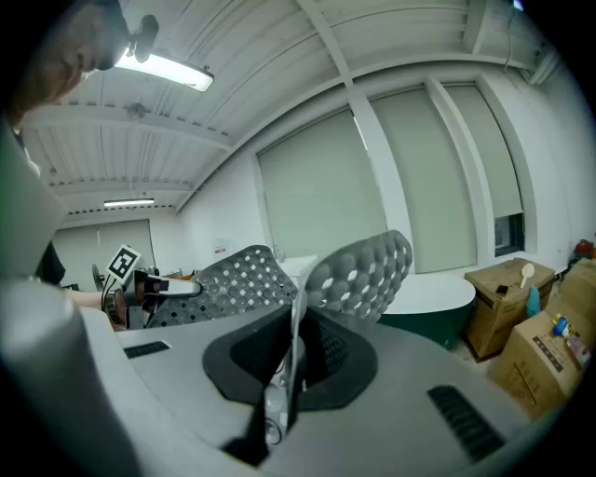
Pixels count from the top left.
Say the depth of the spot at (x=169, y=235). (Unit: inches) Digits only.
148.5
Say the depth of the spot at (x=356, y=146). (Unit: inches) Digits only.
55.4
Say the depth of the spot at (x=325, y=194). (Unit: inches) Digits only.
65.8
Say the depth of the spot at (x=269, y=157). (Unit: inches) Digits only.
79.9
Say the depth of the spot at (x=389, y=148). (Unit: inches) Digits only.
43.7
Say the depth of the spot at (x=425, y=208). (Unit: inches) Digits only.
44.8
